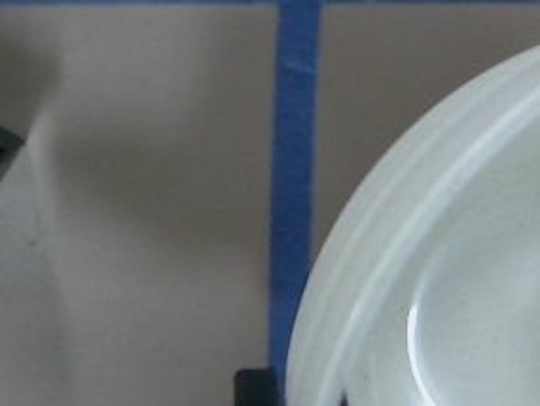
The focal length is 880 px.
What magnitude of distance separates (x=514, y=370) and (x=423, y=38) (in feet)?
0.265

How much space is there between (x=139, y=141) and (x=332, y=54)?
49 mm

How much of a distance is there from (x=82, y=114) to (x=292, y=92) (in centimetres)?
4.9

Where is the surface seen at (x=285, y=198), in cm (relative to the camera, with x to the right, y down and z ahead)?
(0.4, -0.1, 21.0)

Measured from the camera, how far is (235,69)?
0.201 meters

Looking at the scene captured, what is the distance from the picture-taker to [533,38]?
20.7cm

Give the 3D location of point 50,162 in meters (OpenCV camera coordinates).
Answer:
(-0.051, -0.009, 0.203)

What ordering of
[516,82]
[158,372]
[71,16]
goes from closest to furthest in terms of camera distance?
[516,82]
[71,16]
[158,372]

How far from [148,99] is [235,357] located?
67 millimetres

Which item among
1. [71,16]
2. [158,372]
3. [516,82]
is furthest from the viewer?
[158,372]

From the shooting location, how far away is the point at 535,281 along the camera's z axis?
0.214 metres

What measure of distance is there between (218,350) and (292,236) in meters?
0.033

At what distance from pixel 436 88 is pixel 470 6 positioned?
0.067 ft

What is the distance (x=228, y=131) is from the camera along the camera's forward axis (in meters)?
0.205

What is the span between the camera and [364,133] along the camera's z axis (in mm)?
208

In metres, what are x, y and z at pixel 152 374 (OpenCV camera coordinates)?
(-0.029, 0.041, 0.218)

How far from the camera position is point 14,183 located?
20.3cm

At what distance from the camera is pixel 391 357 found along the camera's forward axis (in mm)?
205

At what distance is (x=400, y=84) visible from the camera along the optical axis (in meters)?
0.206

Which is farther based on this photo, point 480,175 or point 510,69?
point 480,175

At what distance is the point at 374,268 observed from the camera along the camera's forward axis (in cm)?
14.3

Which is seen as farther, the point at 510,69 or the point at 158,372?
the point at 158,372
